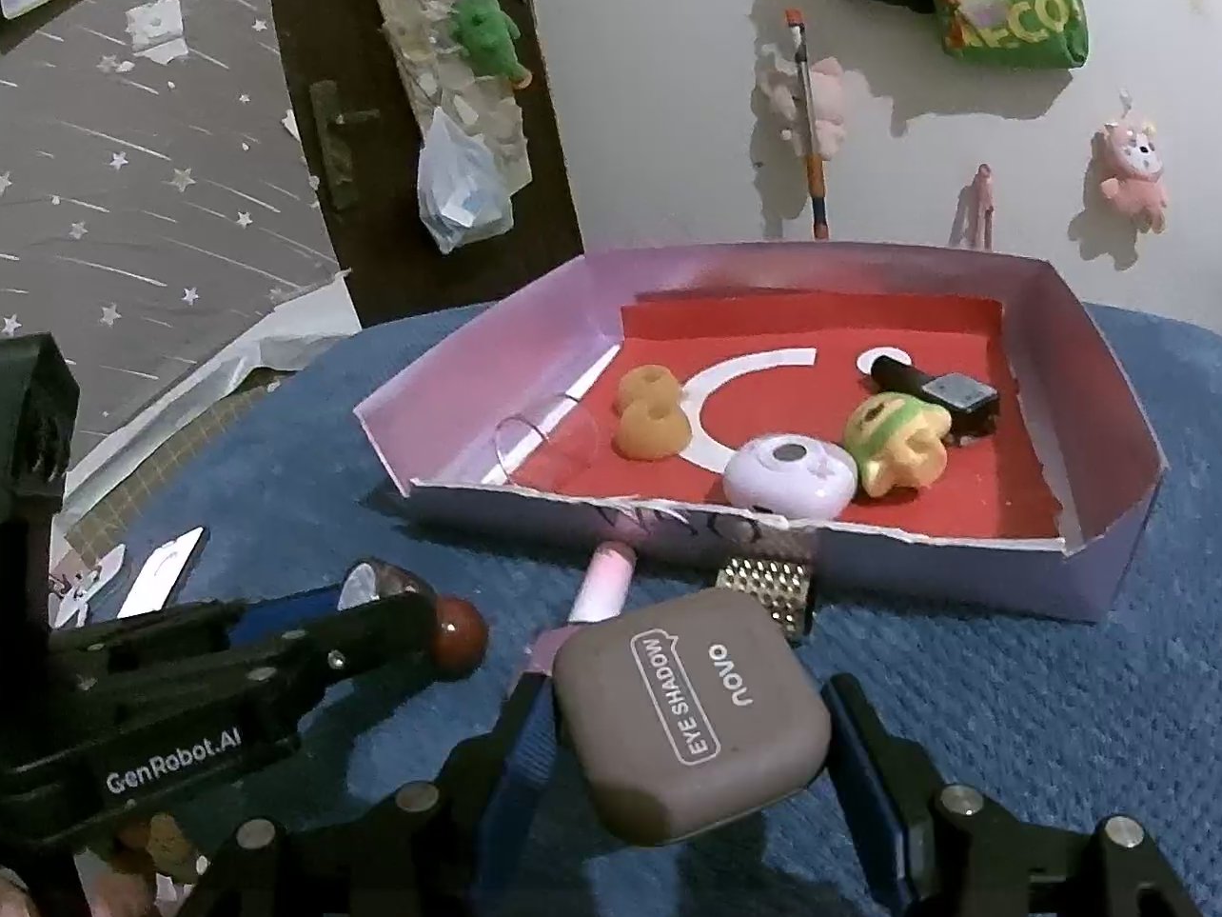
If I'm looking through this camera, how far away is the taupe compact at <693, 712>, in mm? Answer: approx. 104 millimeters
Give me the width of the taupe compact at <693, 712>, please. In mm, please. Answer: approx. 46 millimeters
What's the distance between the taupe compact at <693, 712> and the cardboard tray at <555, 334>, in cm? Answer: approx. 32.6 centimeters
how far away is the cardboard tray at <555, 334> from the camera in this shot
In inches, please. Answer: approx. 14.5 inches
